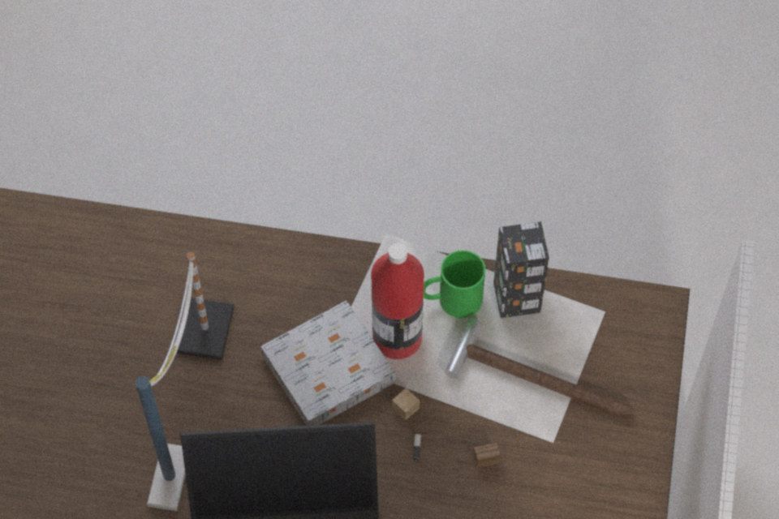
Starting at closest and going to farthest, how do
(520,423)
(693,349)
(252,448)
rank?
(252,448) → (520,423) → (693,349)

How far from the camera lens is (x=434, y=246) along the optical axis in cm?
396.6

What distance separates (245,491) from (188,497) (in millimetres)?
94

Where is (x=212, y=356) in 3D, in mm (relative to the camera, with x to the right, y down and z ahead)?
(-309, 169, 3149)

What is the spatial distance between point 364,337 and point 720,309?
652 millimetres

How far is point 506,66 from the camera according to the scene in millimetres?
4198

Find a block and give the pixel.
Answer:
(486, 455)

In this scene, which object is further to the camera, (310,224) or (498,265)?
(310,224)

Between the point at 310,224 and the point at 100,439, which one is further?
the point at 310,224

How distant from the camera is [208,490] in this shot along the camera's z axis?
296.3cm

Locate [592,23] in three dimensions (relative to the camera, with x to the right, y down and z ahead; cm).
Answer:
(47.9, -55.7, 425.7)

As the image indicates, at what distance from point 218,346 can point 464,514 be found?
52.2cm

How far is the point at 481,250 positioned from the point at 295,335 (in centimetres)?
91.3

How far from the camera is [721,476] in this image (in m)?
2.867

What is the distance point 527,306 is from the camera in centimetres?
317.2

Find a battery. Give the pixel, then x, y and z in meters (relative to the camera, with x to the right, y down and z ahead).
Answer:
(417, 447), at (0.048, 0.319, 3.068)

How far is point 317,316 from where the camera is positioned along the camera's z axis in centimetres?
315.5

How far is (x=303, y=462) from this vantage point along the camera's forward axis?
9.637ft

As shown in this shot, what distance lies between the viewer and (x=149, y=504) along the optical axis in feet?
9.899
